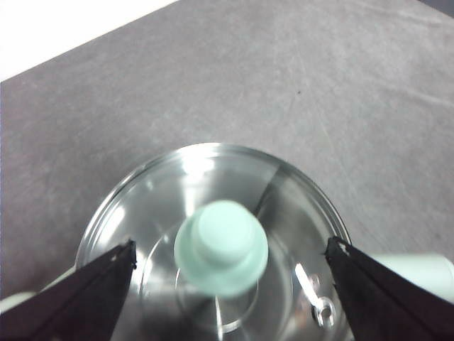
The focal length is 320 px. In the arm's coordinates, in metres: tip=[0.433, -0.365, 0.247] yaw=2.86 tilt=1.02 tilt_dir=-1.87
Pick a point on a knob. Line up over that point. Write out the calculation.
Knob: at (220, 244)
Spot straight below the gripper: (232, 286)
Error right in the picture ≈ -0.006 m
Error up in the picture ≈ 0.013 m
Picture right, in the arm's axes = (cos(yaw), sin(yaw)) = (cos(2.86), sin(2.86)) = (-0.961, 0.278)
Picture up, in the arm's axes = (-sin(yaw), cos(yaw)) = (-0.278, -0.961)
Move = error right · picture right + error up · picture up = -0.006 · (-0.961, 0.278) + 0.013 · (-0.278, -0.961) = (0.002, -0.014) m
New position = tip + move = (0.433, -0.365) + (0.002, -0.014) = (0.435, -0.379) m
Length of the move = √(0.002² + (-0.014)²) = 0.014 m
Lined up before moving (within 0.02 m)? 0.014 < 0.02, so yes
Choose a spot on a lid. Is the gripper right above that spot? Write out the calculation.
Lid: at (156, 206)
Spot straight below the gripper: (232, 286)
Error right in the picture ≈ -0.050 m
Error up in the picture ≈ 0.062 m
Picture right, in the arm's axes = (cos(yaw), sin(yaw)) = (cos(2.86), sin(2.86)) = (-0.961, 0.278)
Picture up, in the arm's axes = (-sin(yaw), cos(yaw)) = (-0.278, -0.961)
Move = error right · picture right + error up · picture up = -0.050 · (-0.961, 0.278) + 0.062 · (-0.278, -0.961) = (0.031, -0.073) m
New position = tip + move = (0.433, -0.365) + (0.031, -0.073) = (0.464, -0.438) m
Length of the move = √(0.031² + (-0.073)²) = 0.079 m
Lined up (within 0.02 m)? 0.079 ≥ 0.02, so no
